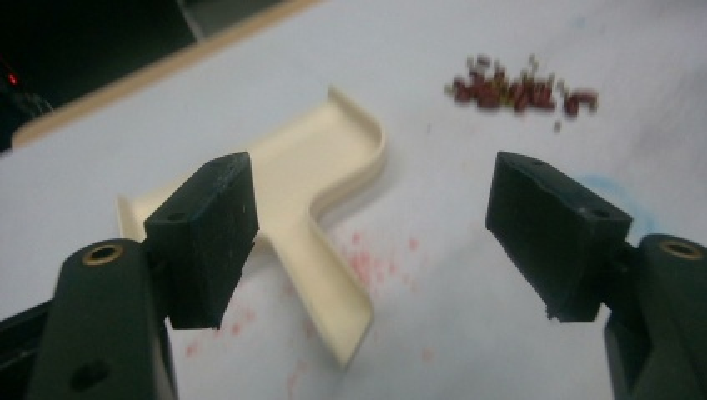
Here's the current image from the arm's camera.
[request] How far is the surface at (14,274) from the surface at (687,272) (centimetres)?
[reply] 31.7 cm.
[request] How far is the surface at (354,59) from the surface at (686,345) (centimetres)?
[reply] 30.1 cm.
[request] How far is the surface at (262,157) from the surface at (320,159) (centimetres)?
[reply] 4.3 cm.
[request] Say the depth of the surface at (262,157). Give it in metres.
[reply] 0.251 m.
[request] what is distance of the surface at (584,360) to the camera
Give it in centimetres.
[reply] 14.2 cm.
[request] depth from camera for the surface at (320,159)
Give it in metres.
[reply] 0.240 m.
